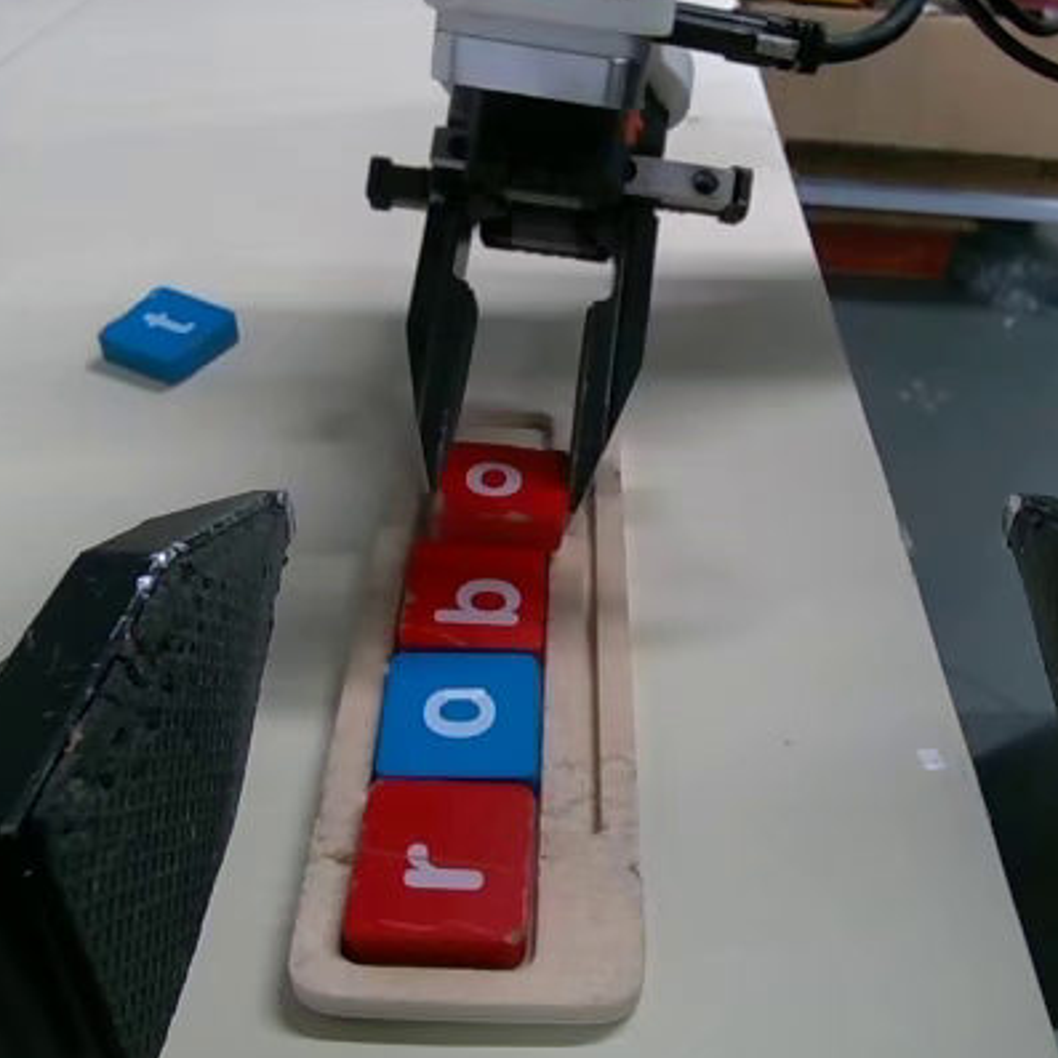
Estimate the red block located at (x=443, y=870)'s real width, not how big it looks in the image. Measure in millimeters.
31 mm.

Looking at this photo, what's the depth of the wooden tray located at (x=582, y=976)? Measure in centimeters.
17.4 cm.

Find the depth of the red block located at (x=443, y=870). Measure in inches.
7.2 in.

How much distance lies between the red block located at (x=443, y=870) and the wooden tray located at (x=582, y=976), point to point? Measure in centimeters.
2.9 cm.

